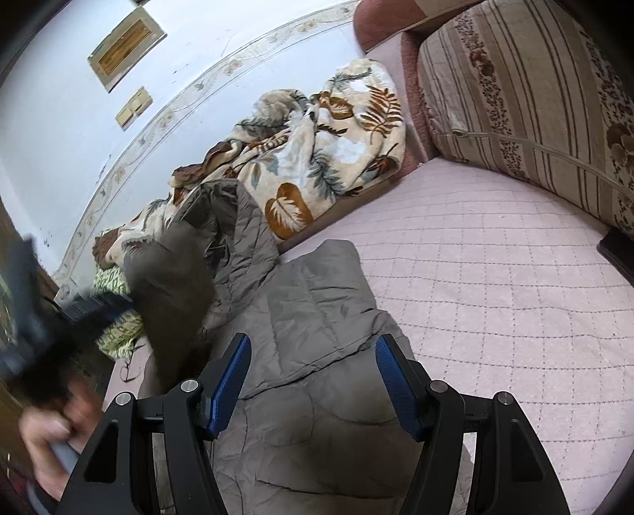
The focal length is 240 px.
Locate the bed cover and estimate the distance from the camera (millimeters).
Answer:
(495,297), 216 millimeters

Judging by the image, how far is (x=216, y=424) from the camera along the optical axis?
6.1 centimetres

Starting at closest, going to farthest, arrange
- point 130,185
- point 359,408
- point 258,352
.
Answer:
point 359,408 → point 258,352 → point 130,185

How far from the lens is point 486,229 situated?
284mm

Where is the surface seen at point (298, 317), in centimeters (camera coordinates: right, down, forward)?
(-1.8, 5.5, 30.1)

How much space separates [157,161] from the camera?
70.1cm

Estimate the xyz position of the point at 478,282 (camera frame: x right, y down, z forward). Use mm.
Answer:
(197, 10, 243)

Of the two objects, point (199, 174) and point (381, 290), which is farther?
point (199, 174)

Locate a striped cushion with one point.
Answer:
(534,99)

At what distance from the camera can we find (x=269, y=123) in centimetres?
59.3

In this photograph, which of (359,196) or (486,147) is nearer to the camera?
(486,147)

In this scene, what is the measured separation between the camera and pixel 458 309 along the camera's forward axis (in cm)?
23.6

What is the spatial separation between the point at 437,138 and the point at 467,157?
3.66 inches

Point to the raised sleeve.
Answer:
[170, 285]

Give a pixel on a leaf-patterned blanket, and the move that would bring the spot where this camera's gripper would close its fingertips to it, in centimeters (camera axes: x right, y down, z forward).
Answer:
[317, 158], offset (0.8, -28.8, 36.4)

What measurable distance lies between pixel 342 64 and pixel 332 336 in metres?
0.862

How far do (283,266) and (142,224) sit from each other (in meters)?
0.589

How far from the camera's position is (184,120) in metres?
0.643

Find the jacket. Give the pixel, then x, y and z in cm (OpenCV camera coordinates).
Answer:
(309, 317), at (-0.4, 5.3, 29.1)

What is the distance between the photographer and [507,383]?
150 millimetres

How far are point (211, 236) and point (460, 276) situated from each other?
48.8 cm

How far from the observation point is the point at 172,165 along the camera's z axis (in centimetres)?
72.2
